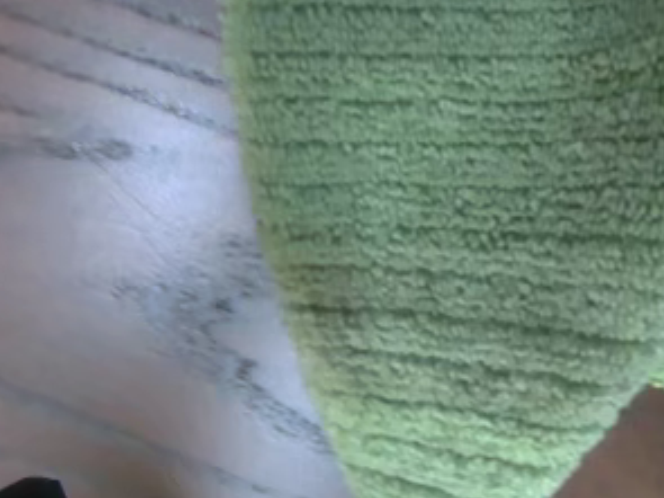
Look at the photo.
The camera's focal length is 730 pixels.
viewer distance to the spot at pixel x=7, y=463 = 0.174 metres
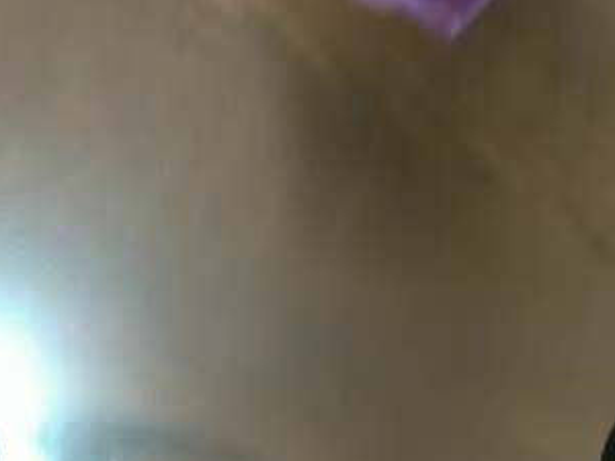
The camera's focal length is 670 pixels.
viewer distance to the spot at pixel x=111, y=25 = 0.307 metres
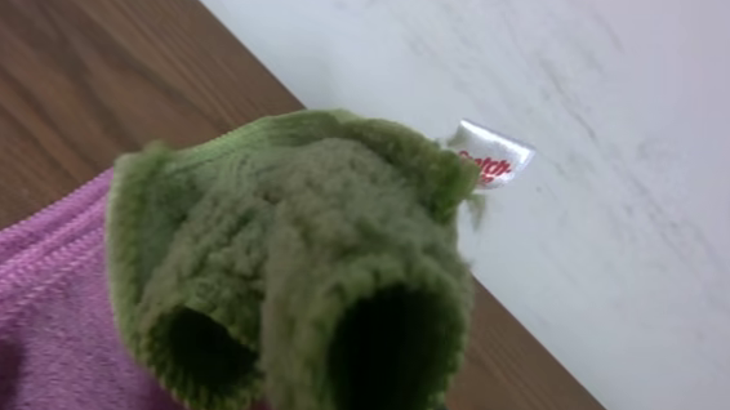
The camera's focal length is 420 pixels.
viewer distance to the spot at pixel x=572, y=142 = 0.296 metres
